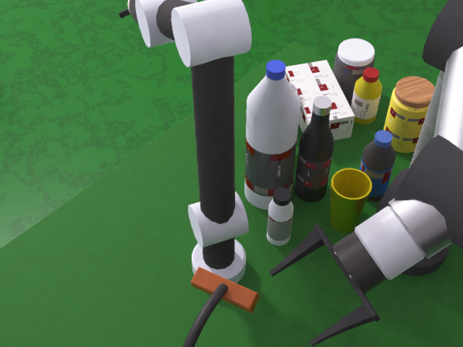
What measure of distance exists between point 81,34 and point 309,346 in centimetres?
217.2

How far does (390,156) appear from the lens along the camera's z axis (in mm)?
1238

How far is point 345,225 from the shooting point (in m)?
1.253

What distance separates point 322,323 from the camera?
115.7 cm

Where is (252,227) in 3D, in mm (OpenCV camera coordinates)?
(39, 97, 1281)

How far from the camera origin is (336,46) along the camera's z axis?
292.9 centimetres

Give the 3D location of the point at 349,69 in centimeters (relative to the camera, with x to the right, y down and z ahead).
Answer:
(23.4, -20.8, 140.7)

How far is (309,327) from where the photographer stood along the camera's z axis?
3.781 ft

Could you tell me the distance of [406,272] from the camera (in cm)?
120.6

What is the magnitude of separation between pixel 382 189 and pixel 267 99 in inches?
12.50

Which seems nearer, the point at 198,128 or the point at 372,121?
the point at 198,128

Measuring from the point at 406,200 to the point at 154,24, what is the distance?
41.7cm

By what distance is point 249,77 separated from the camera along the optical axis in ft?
5.038

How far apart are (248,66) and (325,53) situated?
327 mm

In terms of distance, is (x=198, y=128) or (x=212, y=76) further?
(x=198, y=128)

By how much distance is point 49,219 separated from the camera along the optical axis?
129.1 cm

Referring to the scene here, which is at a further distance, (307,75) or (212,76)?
(307,75)
